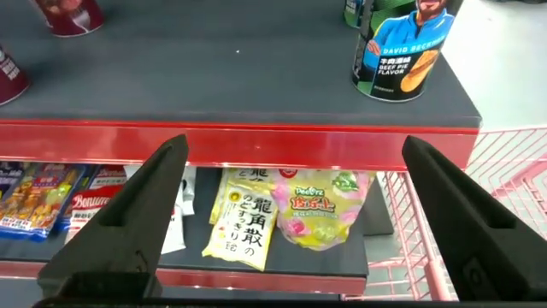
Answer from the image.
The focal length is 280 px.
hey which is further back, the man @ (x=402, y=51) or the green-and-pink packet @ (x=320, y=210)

the green-and-pink packet

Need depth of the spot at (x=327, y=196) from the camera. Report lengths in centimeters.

Close to 47.9 centimeters.

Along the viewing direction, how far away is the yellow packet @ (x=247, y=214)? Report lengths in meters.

It's 0.604 meters away.

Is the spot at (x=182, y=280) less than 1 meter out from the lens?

Yes

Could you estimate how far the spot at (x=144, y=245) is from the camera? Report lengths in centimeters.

It's 8.2 centimeters away.

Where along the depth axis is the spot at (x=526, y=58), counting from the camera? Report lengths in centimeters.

I'd estimate 194.7 centimeters.

